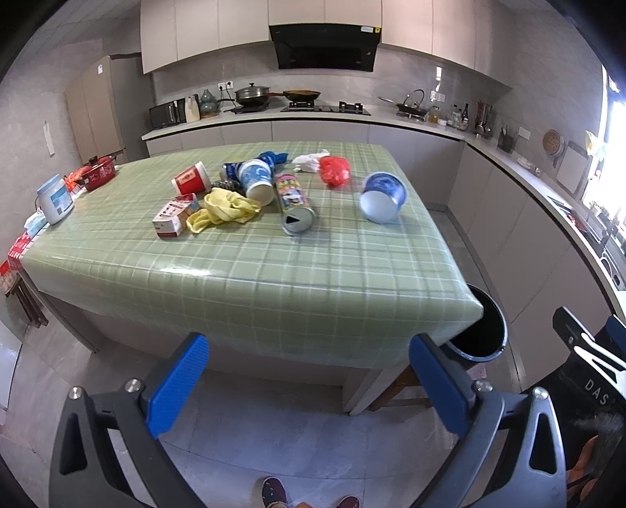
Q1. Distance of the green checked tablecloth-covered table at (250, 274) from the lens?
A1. approximately 31.1 cm

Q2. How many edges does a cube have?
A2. A cube has twelve edges.

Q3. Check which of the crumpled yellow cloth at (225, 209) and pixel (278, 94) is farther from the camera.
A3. pixel (278, 94)

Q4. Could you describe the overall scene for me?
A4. This is a kitchen with pale cabinets and grey walls, with a large covered table in the middle holding a jumble of cups, containers, a cloth and other small items. Pans and a kettle sit on the counter behind it, and two blue-padded gripper fingers reach in from the bottom of the view.

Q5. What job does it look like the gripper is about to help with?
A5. Probably tidying up the cluttered table.

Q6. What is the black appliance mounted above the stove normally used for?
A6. It is a range hood, used to draw away smoke, steam and cooking smells.

